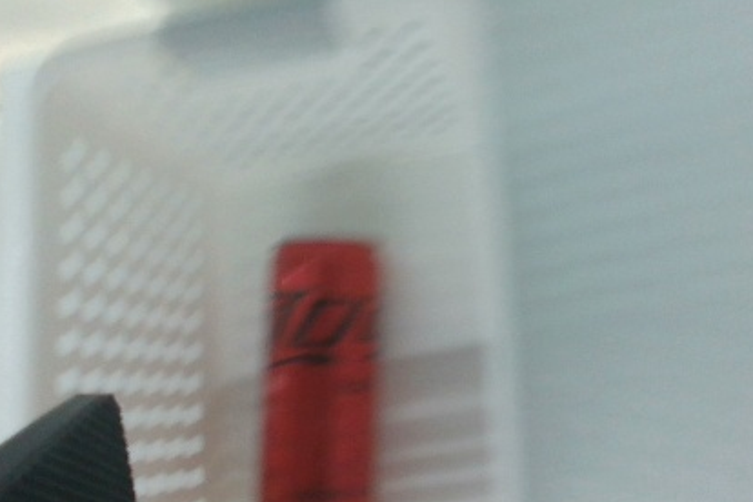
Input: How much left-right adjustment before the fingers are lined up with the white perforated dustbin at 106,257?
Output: left 13.5 centimeters
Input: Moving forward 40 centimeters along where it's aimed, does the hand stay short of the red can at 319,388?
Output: no
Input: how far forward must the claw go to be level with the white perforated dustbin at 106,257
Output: 22.6 centimeters
